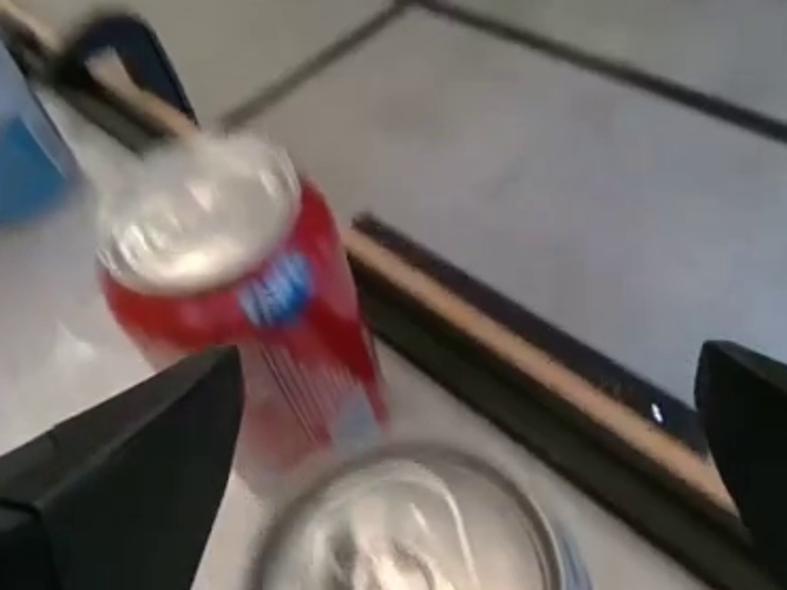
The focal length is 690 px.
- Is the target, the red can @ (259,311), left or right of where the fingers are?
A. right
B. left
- B. left
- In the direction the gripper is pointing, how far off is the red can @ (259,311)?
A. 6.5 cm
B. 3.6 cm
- A. 6.5 cm
